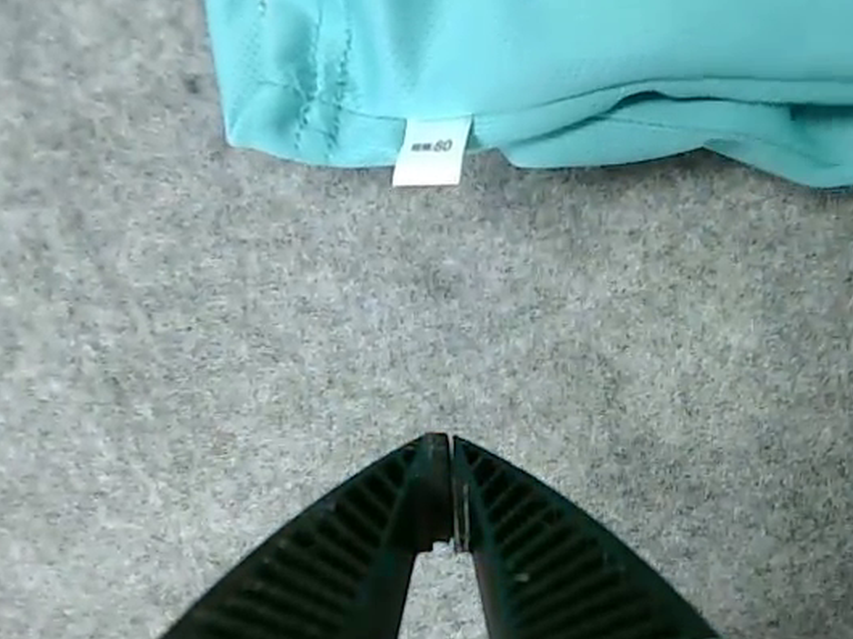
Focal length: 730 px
Can I get the width of the small white tag located at [430, 155]? Answer in a sentence.

The breadth of the small white tag located at [430, 155] is about 0.5 in.

If I'm looking through this camera, how far away is the teal shirt located at [828, 71]? Answer in a sentence.

Relative to the camera, the teal shirt located at [828, 71] sits at a depth of 6.0 in.

